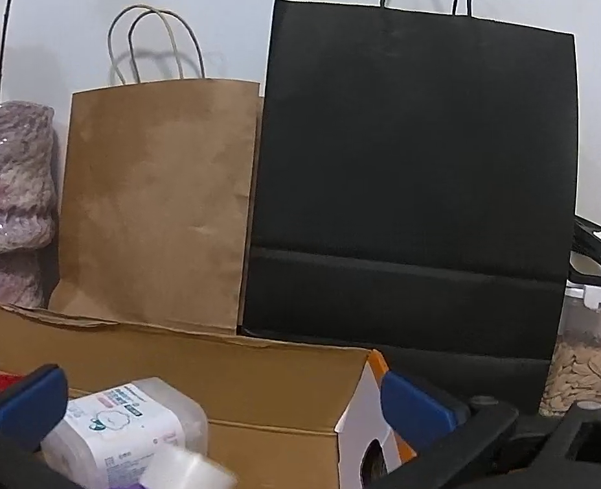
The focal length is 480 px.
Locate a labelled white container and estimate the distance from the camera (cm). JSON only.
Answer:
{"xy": [128, 427], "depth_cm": 23.0}

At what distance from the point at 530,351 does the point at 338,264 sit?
17.1cm

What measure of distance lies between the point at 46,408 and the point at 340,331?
0.902ft

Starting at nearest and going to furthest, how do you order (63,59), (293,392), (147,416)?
1. (147,416)
2. (293,392)
3. (63,59)

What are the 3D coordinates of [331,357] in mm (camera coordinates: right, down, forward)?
(22, 76, 322)

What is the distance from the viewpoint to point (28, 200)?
15.89 inches

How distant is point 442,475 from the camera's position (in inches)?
2.65

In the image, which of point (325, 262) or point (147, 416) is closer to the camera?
point (147, 416)

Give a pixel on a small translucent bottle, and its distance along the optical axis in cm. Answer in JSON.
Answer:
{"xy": [182, 411], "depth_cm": 25.6}

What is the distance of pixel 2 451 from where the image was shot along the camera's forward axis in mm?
62

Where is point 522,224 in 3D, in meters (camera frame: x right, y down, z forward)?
(0.170, -0.016, 0.339)

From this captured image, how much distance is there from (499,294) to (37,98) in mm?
514

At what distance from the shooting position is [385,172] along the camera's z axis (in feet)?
1.148

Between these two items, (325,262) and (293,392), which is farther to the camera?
(325,262)

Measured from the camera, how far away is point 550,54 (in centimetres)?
32.4

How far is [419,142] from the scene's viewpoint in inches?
13.60

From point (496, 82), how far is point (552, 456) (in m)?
0.327

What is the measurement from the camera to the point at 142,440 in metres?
0.228

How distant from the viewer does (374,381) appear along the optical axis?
28.8cm
